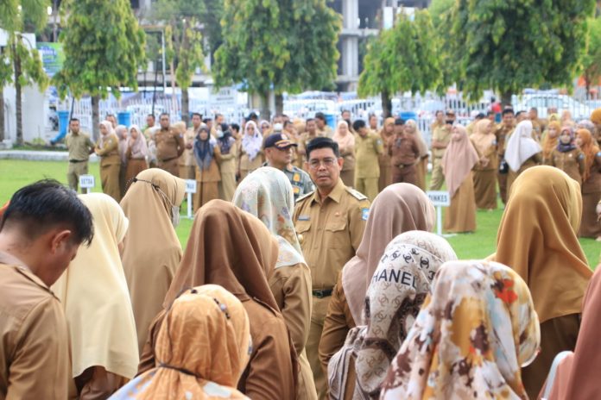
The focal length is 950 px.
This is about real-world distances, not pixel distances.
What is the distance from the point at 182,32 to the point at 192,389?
4209cm

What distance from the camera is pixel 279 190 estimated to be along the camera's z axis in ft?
17.0

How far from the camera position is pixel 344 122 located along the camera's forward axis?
1853 cm

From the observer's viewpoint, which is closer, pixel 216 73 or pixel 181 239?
pixel 181 239

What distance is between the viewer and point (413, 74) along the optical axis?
27594mm

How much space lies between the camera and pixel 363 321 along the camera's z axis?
11.8 feet

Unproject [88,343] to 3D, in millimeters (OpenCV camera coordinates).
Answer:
(-919, 623, 4125)

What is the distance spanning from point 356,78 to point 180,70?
23103 millimetres

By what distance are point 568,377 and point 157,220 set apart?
9.22ft

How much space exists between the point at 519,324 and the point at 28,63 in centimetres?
2974

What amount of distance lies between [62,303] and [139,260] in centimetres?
103

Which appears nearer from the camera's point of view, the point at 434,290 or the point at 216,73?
the point at 434,290

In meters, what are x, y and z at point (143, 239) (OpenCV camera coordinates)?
(-0.87, 0.22, 5.29)

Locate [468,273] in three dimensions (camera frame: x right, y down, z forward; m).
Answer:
(0.48, 0.21, 2.73)

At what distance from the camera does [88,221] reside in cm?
346

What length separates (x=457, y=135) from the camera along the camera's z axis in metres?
15.6

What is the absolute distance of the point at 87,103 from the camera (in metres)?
36.0

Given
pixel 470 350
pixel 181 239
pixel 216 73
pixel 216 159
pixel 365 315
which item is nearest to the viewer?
pixel 470 350

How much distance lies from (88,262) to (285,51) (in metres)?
23.5

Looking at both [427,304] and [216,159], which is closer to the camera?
[427,304]

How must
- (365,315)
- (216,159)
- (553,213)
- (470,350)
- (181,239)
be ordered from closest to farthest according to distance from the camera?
(470,350) < (365,315) < (553,213) < (181,239) < (216,159)

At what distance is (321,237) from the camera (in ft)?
20.2

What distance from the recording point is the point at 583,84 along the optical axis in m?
44.7
